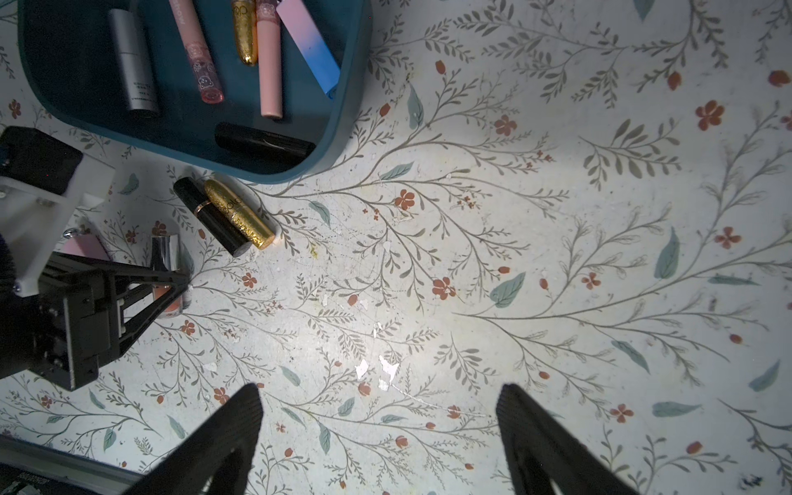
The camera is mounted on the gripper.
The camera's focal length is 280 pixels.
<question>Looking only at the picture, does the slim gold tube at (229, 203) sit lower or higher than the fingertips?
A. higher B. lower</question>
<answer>A.</answer>
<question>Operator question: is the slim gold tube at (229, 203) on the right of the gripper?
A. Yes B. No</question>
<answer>B.</answer>
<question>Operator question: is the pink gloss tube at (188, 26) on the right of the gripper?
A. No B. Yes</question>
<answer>A.</answer>
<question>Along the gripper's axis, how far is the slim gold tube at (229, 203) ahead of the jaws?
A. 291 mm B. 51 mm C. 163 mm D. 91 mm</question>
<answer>C.</answer>
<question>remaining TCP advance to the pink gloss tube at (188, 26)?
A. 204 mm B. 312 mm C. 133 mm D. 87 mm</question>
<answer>A.</answer>
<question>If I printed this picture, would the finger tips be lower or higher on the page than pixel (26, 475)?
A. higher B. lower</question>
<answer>A.</answer>
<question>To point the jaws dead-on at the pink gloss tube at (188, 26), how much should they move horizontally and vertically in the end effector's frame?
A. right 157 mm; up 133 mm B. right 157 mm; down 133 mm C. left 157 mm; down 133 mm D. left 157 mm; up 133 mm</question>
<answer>D.</answer>
